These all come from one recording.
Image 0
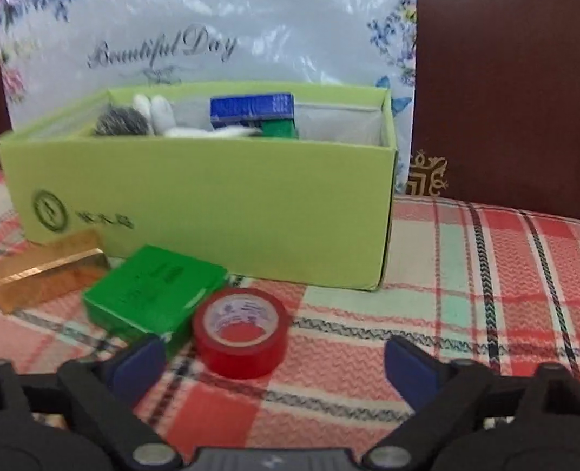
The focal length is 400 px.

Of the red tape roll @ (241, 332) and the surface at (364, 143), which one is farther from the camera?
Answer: The surface at (364, 143)
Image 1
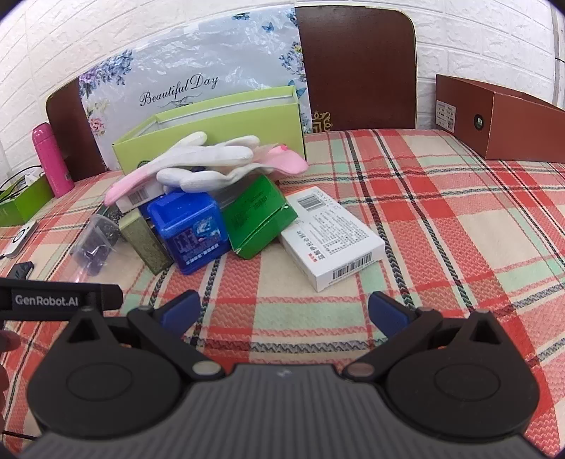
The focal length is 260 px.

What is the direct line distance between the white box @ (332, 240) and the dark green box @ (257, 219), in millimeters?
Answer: 63 mm
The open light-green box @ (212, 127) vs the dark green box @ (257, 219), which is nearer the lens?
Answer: The dark green box
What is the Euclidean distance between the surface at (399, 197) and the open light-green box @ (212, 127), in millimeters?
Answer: 239 mm
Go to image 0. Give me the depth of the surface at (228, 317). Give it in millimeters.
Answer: 190 mm
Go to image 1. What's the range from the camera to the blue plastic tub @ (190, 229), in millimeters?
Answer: 200 mm
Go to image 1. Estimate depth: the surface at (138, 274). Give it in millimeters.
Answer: 227 mm
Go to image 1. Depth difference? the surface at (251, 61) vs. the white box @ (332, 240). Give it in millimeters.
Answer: 179 mm
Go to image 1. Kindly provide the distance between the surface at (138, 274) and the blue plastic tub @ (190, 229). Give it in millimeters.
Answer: 86 mm
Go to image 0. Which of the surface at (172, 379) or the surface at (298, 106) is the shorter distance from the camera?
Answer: The surface at (172, 379)
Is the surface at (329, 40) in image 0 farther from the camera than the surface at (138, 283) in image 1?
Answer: Yes
